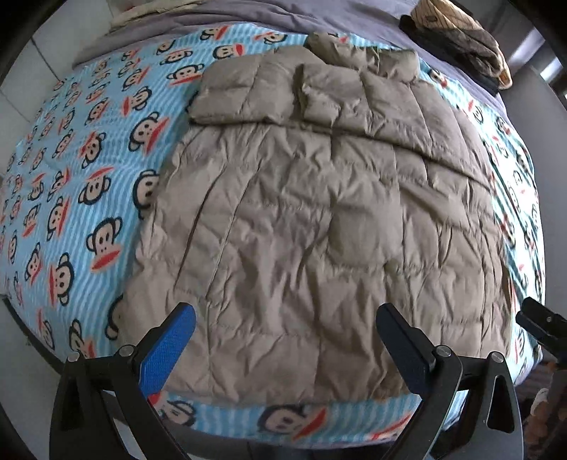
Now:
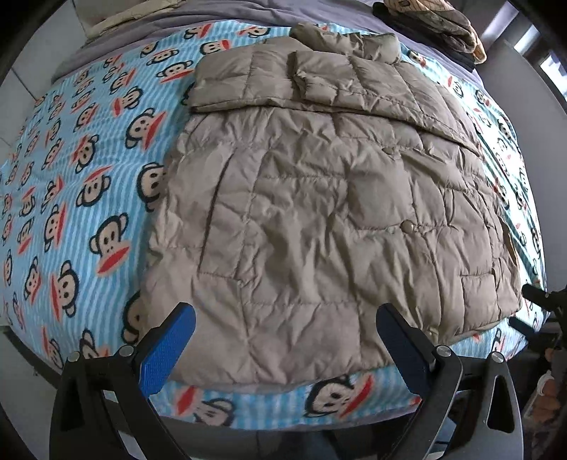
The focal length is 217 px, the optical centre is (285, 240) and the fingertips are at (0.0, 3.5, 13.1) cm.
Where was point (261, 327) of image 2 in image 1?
[222, 348]
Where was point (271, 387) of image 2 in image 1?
[225, 403]
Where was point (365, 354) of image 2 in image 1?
[318, 390]
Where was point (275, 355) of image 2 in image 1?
[231, 376]
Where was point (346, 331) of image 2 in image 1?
[303, 365]
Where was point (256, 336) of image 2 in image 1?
[216, 356]
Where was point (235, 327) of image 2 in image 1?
[199, 344]
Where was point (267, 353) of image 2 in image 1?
[225, 372]
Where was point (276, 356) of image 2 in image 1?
[232, 377]
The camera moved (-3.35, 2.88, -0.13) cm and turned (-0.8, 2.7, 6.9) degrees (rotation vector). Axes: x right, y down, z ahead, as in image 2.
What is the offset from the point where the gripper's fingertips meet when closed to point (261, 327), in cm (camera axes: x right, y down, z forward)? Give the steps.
Match in image 1: (222, 348)
Lens distortion: too large to triangulate
Estimated depth ≈ 18.0 cm
Right of the camera ≈ -2.1 cm
Down from the camera ≈ 7.7 cm
Offset = (right, down, depth) − fingertips = (-2.1, 7.7, 18.0) − (0.0, 3.5, 13.1) = (-2.1, 4.2, 4.9) cm
Between the fingers? no
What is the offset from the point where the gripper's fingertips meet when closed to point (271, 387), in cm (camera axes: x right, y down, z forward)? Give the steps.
Match in image 1: (225, 403)
Lens distortion: too large to triangulate
Estimated depth ≈ 16.2 cm
Right of the camera ≈ -1.3 cm
Down from the camera ≈ 13.3 cm
Offset = (right, down, depth) − fingertips = (-1.3, 13.3, 16.2) − (0.0, 3.5, 13.1) = (-1.3, 9.8, 3.1) cm
Between the fingers? no
